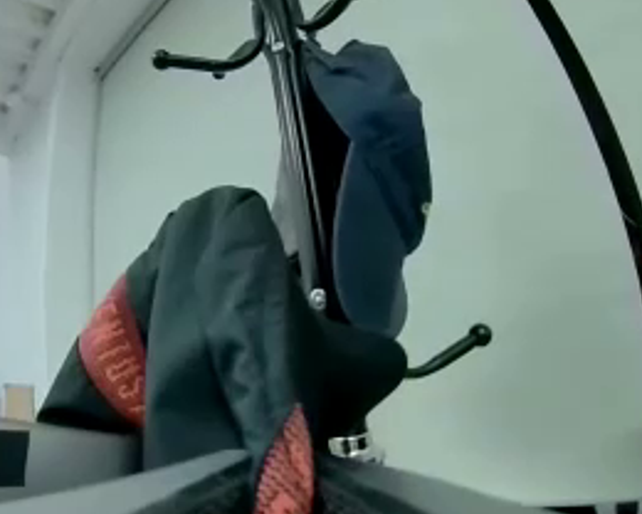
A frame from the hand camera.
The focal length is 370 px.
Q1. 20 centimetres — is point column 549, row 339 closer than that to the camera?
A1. no

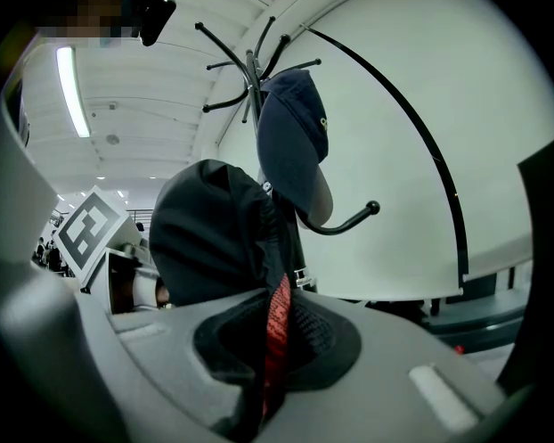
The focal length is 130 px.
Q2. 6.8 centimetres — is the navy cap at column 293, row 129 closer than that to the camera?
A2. no

